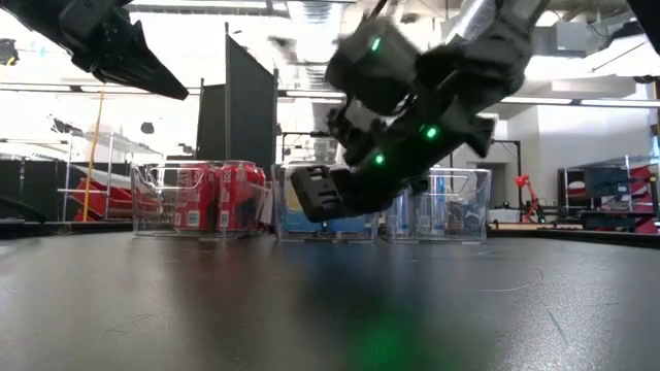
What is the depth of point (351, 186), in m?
0.348
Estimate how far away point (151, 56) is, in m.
0.331
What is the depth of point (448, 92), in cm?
32.0
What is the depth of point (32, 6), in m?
0.282
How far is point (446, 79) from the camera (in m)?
0.320
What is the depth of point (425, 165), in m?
0.312
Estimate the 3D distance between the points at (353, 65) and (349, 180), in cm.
11.7
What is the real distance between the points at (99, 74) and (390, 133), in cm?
32.5
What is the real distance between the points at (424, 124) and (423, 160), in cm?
3.6
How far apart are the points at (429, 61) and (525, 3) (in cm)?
11.8
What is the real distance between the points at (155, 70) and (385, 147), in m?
0.241
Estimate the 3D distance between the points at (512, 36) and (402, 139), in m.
0.132
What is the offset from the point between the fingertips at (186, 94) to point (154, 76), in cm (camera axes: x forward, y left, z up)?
-2.9, 2.0, 1.0
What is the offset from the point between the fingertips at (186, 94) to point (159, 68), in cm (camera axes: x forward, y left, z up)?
-2.8, 1.5, 1.8
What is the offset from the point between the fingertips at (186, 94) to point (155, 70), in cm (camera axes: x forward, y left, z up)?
-2.9, 1.8, 1.6
